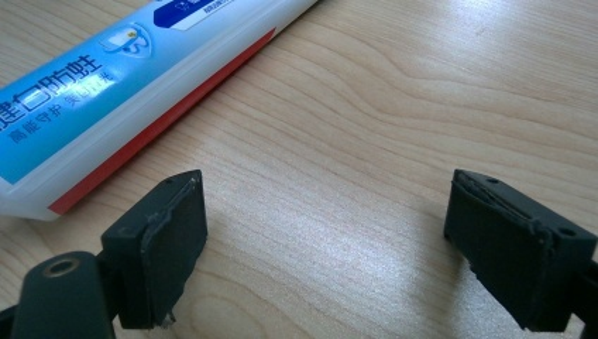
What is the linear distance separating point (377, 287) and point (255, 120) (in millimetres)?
77

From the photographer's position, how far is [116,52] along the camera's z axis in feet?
0.325

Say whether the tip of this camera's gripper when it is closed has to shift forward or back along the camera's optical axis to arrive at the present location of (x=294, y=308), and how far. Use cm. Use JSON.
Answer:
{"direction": "back", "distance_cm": 1.9}

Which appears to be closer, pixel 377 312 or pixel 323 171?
pixel 377 312

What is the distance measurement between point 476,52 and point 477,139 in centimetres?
5.0

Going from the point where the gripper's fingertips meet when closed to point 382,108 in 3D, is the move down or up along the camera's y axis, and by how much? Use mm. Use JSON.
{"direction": "up", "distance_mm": 32}

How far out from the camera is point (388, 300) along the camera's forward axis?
0.095m

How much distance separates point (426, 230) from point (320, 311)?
45 millimetres

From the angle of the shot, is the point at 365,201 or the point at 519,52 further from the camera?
the point at 519,52

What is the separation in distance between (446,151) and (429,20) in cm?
7.9

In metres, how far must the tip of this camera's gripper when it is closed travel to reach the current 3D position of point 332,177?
0.006

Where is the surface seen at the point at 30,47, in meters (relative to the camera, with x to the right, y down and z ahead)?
(-0.132, -0.060, 0.150)

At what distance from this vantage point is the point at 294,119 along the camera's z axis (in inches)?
5.00

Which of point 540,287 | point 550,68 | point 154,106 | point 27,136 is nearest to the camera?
point 540,287

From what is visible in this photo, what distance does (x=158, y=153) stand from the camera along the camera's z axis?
12.0 cm

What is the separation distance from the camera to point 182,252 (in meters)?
0.074

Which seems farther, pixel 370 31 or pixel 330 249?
pixel 370 31

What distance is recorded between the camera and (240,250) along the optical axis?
10.2cm

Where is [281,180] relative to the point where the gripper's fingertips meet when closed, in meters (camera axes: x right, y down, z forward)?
(-0.015, -0.003, 0.002)

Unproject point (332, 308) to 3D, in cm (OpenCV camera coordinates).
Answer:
(1.0, 4.3, 9.4)

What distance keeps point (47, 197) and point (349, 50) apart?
0.130 metres

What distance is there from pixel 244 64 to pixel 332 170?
0.220 feet

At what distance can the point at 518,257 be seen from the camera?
0.063 meters

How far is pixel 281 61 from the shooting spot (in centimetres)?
14.3

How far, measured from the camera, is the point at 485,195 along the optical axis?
0.241 feet

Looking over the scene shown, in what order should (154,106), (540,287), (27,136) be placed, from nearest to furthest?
(540,287) → (27,136) → (154,106)

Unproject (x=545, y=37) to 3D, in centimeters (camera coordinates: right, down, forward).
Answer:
(12.1, -6.4, 14.9)
